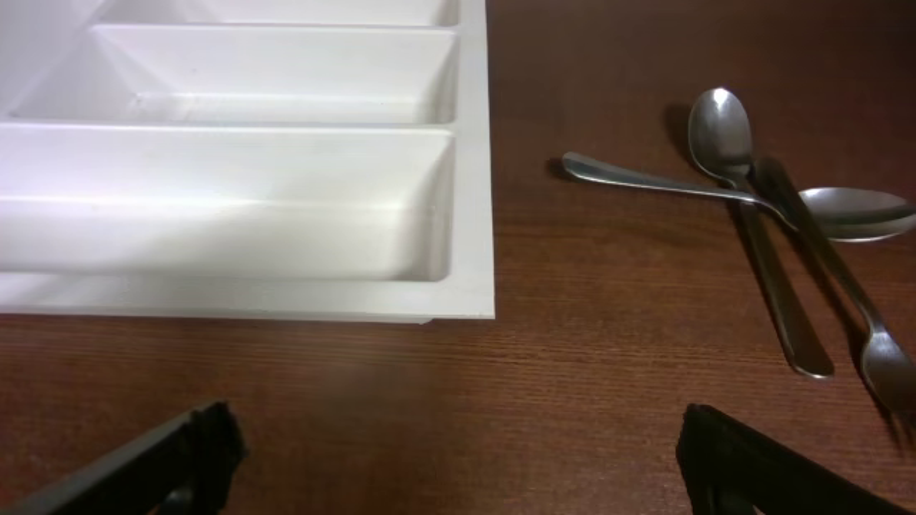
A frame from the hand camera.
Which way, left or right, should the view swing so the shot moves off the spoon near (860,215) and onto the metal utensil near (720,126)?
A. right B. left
B
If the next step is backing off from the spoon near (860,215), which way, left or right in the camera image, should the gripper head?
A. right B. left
B
